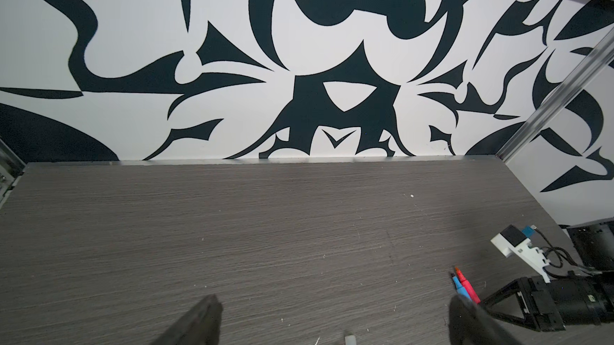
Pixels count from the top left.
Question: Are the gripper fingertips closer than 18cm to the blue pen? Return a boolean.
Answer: false

